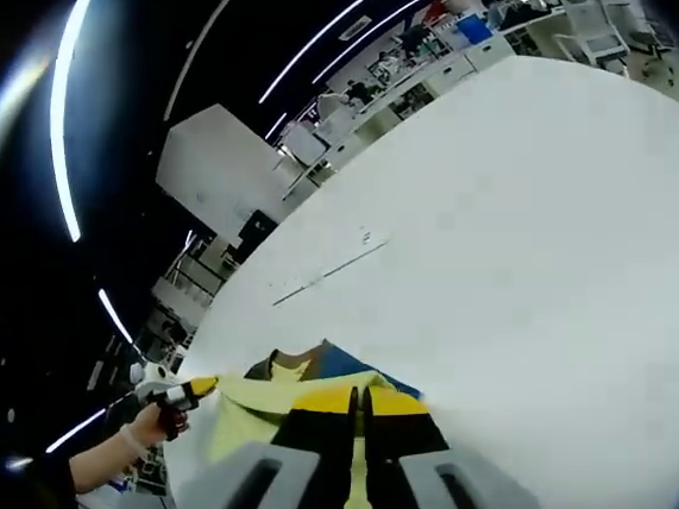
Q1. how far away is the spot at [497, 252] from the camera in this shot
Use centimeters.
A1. Depth: 16.2 cm.

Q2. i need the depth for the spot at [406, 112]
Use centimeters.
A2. Looks like 389.4 cm.

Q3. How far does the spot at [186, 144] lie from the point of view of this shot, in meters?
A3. It's 2.318 m away.

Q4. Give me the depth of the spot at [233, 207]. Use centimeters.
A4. 275.8 cm from the camera.

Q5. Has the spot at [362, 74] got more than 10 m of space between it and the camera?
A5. no

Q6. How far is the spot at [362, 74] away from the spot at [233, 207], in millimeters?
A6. My estimate is 4828 mm.

